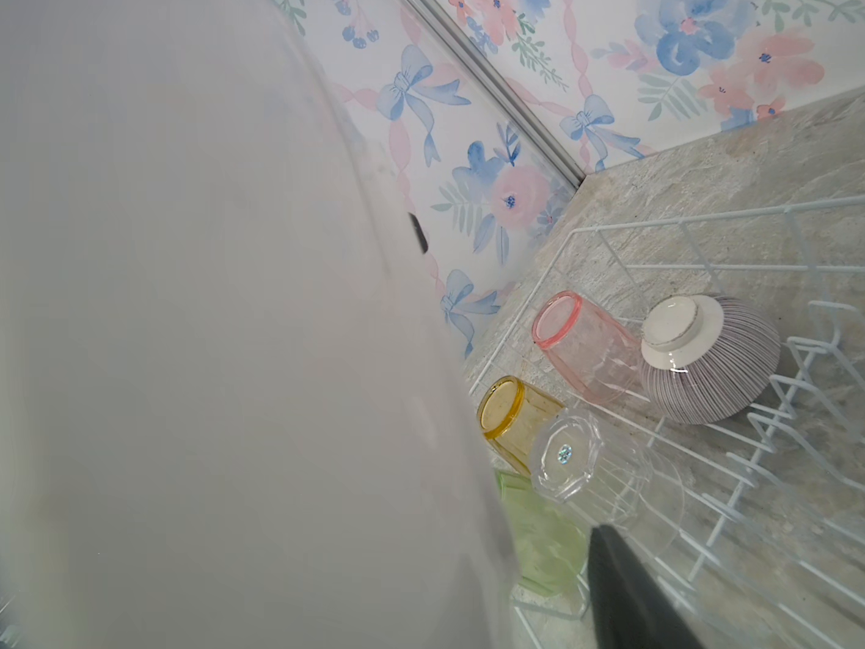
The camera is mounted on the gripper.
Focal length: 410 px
The gripper backs away from the pink translucent tumbler by moving to the left.
From the ribbed bowl @ <699, 393>, the jaws are off to the left as seen in the photo.
